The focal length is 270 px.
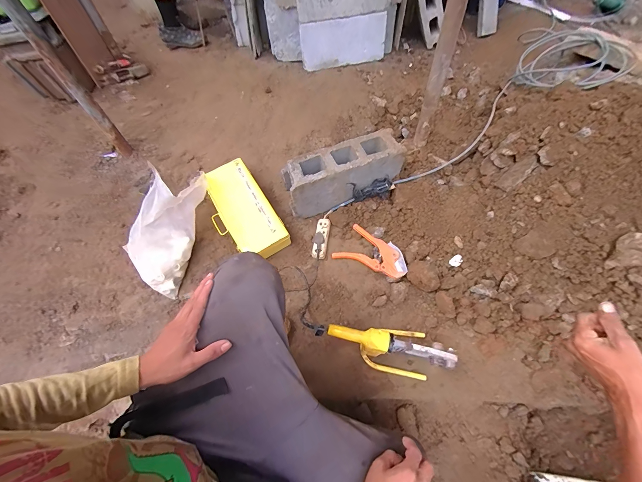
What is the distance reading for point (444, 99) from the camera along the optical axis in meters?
1.158

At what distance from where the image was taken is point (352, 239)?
908 millimetres

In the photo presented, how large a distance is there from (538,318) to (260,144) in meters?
1.112

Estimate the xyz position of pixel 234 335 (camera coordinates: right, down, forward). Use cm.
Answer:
(-13.8, 15.0, 43.8)

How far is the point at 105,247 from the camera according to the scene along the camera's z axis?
100.1 cm

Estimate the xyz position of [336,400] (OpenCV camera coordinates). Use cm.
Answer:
(4.1, 43.0, 73.8)

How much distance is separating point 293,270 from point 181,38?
1580mm

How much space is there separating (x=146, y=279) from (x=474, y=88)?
1.468 meters

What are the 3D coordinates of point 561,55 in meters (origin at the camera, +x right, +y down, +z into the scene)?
(0.980, -0.757, 1.119)

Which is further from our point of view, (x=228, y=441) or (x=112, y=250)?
(x=112, y=250)

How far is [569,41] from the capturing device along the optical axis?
3.364 feet

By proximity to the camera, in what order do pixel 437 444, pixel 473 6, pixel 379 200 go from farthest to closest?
pixel 473 6
pixel 379 200
pixel 437 444

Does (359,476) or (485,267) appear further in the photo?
(485,267)

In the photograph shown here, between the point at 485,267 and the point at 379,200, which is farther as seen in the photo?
the point at 379,200

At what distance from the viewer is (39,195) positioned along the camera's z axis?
1.152 metres

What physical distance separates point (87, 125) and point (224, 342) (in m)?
1.459

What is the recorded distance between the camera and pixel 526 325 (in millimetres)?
735

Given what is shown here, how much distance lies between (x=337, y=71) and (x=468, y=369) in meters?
1.397

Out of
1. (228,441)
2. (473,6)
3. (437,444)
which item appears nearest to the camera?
(228,441)

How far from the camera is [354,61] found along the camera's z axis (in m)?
1.370

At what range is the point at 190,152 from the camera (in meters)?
1.141

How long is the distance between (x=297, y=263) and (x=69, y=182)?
1071 mm

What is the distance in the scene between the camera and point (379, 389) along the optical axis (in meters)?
0.722
